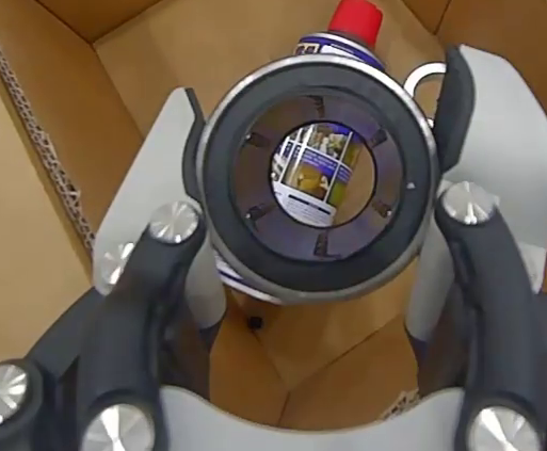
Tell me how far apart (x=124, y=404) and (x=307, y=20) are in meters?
0.338

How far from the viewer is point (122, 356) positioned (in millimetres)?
78

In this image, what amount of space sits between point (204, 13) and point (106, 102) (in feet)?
0.335

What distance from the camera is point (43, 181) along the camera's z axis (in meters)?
0.216

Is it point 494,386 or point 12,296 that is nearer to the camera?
point 494,386

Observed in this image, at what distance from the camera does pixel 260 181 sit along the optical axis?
0.116m

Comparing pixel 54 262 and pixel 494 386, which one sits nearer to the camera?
pixel 494 386

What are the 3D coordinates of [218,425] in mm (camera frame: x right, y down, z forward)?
(-7, 24, 70)

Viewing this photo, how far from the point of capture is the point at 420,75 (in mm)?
339

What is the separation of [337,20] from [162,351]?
11.36 inches

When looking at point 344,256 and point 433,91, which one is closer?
point 344,256

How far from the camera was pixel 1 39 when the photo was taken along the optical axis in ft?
0.769

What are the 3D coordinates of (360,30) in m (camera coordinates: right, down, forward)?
(0.054, -0.127, 0.318)

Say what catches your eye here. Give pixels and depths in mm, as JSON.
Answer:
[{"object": "hollow metal cylinder", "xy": [223, 179], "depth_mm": 111}]

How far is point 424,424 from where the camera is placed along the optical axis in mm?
67

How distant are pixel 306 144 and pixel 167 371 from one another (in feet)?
0.745

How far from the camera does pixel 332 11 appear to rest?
358mm

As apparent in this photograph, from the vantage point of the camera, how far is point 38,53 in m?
0.269
